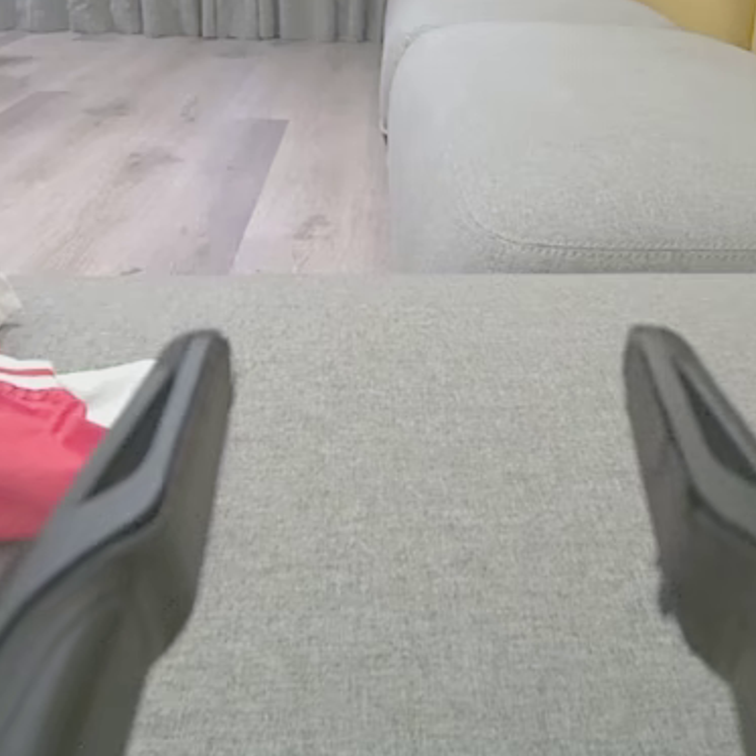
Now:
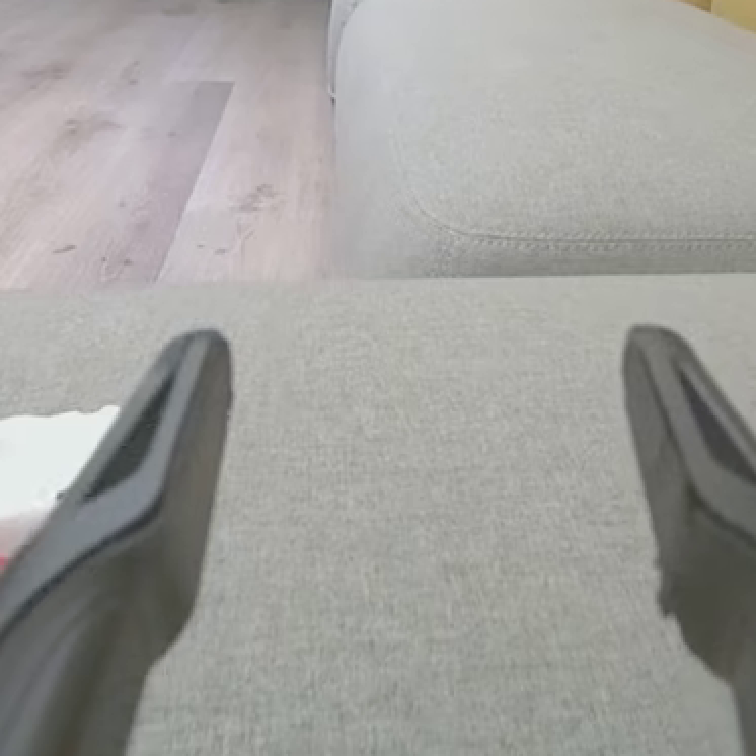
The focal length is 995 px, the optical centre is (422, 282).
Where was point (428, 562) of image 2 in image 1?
[496, 471]
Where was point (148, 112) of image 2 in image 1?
[207, 147]
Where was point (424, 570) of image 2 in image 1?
[493, 477]
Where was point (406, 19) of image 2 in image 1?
[458, 56]
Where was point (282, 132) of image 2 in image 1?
[335, 167]
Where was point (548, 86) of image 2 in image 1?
[593, 114]
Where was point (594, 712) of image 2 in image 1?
[635, 577]
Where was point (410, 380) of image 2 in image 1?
[475, 342]
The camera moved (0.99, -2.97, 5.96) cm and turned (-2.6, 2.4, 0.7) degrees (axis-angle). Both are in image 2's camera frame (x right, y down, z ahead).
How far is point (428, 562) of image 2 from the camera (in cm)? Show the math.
In image 1: (496, 471)
Lens distortion: small
Corrected for the turn = (496, 471) rotated by (2.6, -2.4, -0.7) degrees = (456, 424)
Parallax in y = 424 - 562 = -138 px
Pixels from centre = 424 - 282 = 142 px
Depth = (focal length * move down - pixels from centre * move ahead) / parallax = (995 * (-2.97) - 142 * 5.96) / (-138) = (-2955.15 - 846.32) / (-138) = -3801.47 / (-138) = 27.5 cm
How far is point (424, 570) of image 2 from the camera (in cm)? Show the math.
In image 1: (493, 477)
Lens distortion: small
Corrected for the turn = (493, 477) rotated by (2.6, -2.4, -0.7) degrees = (453, 430)
Parallax in y = 430 - 570 = -140 px
Pixels from centre = 430 - 282 = 148 px
Depth = (focal length * move down - pixels from centre * move ahead) / parallax = (995 * (-2.97) - 148 * 5.96) / (-140) = (-2955.15 - 882.08) / (-140) = -3837.23 / (-140) = 27.4 cm
